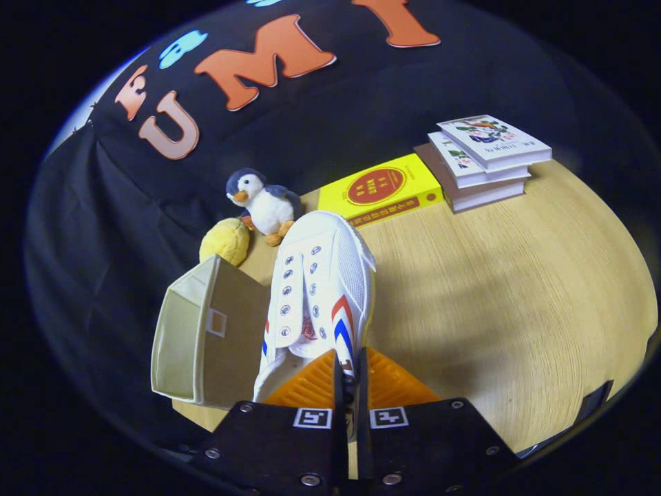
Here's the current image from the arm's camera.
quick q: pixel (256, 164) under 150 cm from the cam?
Yes

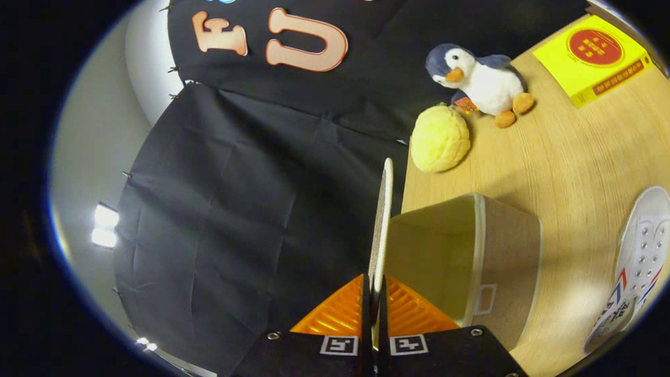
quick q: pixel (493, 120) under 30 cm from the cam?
No

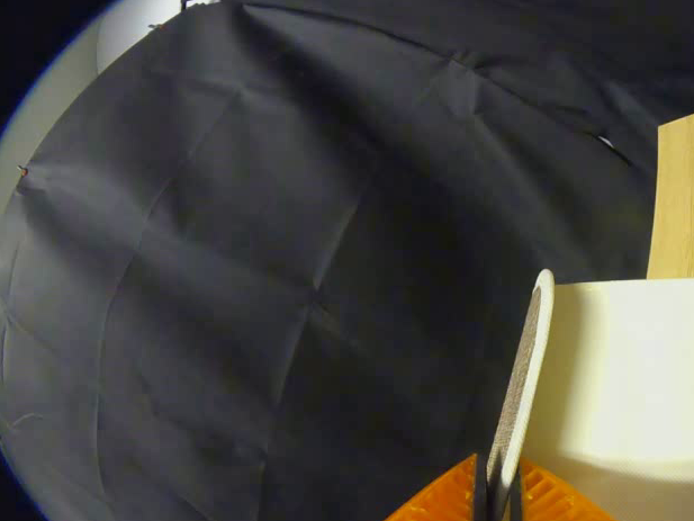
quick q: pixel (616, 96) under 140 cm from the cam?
Yes

